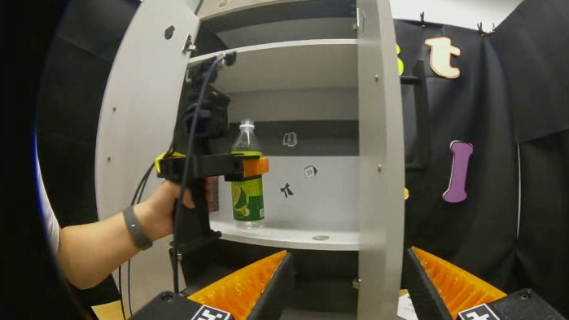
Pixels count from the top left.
larger camera distance pixel x=493, y=136 or pixel x=253, y=32	pixel x=493, y=136
pixel x=336, y=74 z-depth	0.599 meters
less depth (pixel x=322, y=214 vs pixel x=163, y=152)	pixel x=163, y=152
greater camera distance (pixel x=339, y=32, pixel x=481, y=170)	pixel x=481, y=170
3D distance between pixel x=322, y=214 and pixel x=336, y=74	0.453 meters
